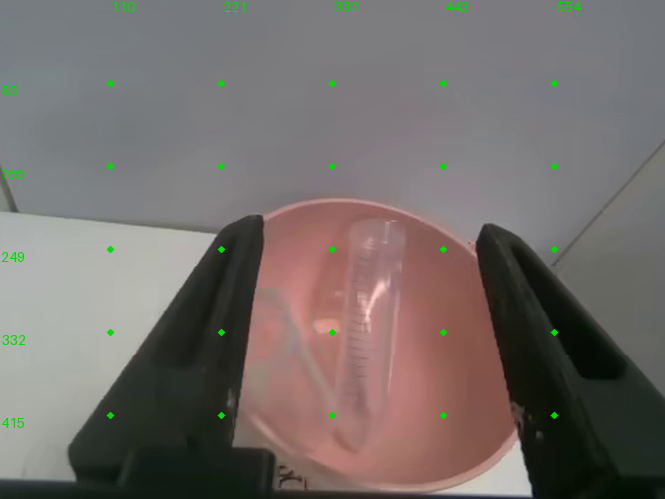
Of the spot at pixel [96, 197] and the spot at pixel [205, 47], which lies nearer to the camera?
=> spot at pixel [205, 47]
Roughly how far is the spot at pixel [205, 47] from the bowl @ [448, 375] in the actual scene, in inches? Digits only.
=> 7.9
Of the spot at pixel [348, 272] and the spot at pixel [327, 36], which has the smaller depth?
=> spot at pixel [327, 36]
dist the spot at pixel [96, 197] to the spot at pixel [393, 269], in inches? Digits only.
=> 7.2
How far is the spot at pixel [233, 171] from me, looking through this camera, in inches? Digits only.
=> 10.6
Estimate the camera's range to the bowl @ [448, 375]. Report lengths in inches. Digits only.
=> 9.1
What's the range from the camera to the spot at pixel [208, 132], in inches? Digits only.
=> 9.8
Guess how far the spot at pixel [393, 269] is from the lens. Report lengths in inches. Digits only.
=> 9.8
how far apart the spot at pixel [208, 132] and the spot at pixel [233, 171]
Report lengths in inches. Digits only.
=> 1.1
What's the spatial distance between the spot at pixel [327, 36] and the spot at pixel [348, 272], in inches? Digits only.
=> 4.7
